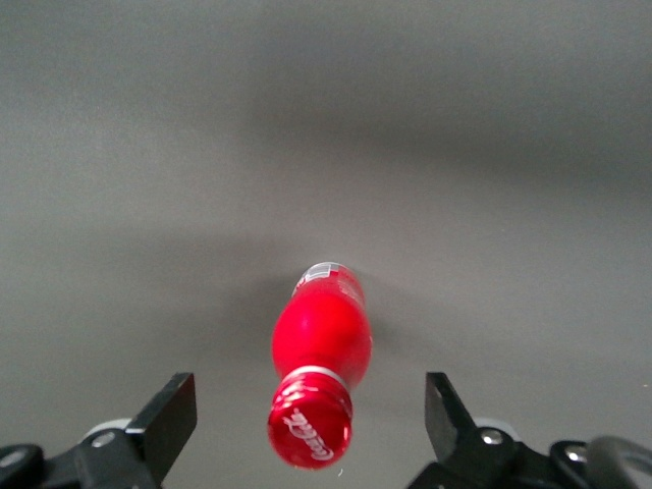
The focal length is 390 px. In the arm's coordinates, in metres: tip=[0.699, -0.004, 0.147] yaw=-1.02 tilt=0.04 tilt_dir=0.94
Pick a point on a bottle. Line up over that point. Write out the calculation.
Bottle: at (322, 331)
Going straight down, the gripper lands at: (305, 379)
Error right in the picture: about 0.006 m
Error up in the picture: about 0.014 m
Picture right, in the arm's axes = (cos(yaw), sin(yaw)) = (cos(-1.02), sin(-1.02)) = (0.523, -0.852)
Picture up, in the arm's axes = (-sin(yaw), cos(yaw)) = (0.852, 0.523)
Move = error right * picture right + error up * picture up = 0.006 * (0.523, -0.852) + 0.014 * (0.852, 0.523) = (0.015, 0.002) m
Goal = tip + move = (0.699, -0.004) + (0.015, 0.002) = (0.714, -0.002) m
Distance to move = sqrt(0.015^2 + 0.002^2) = 0.015 m
Lined up before the move (within 0.02 m)? 0.015 < 0.02, so yes
